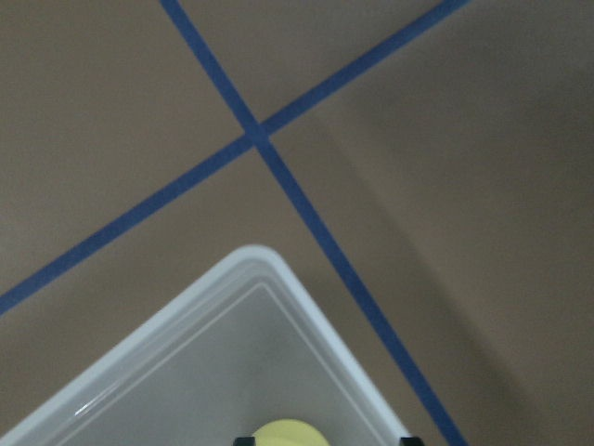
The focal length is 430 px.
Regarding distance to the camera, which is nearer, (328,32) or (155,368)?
(155,368)

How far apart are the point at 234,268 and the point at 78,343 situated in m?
0.149

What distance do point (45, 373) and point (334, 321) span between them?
0.176 m

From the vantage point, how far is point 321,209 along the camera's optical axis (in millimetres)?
271

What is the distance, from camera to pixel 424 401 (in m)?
0.262

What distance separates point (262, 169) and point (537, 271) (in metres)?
0.186

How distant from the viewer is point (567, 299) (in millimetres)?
273

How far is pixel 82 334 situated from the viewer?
259 mm

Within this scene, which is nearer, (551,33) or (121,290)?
(121,290)

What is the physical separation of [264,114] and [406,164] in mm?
96

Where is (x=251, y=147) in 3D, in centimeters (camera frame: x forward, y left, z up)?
(27.2, 2.9, 4.9)

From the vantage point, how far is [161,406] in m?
0.256

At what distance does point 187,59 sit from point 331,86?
0.307ft

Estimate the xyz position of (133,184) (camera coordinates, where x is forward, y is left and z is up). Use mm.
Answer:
(267, 101, 25)

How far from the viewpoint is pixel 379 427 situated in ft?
0.849

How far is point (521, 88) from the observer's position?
281mm

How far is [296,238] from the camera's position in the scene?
0.269 meters

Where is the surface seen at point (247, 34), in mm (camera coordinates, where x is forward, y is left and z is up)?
(276, 32, 122)

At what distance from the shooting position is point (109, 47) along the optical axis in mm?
272

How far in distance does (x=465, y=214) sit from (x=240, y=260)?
169 mm
